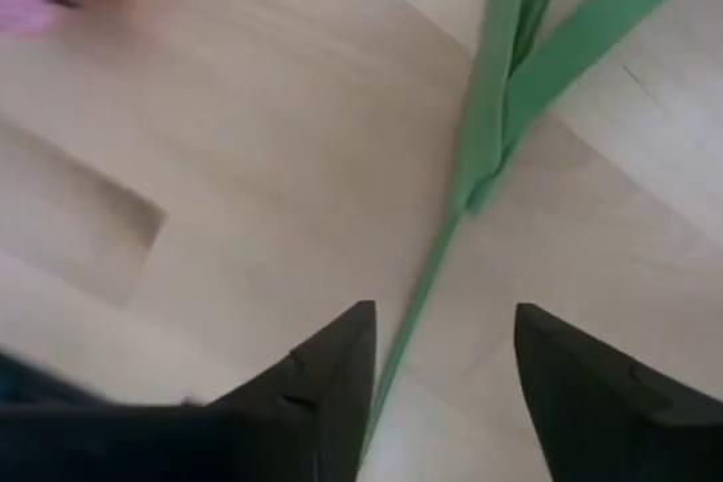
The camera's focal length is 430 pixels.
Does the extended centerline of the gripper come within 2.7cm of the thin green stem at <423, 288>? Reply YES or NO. YES.
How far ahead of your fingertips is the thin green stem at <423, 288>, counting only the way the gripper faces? 0.036m.
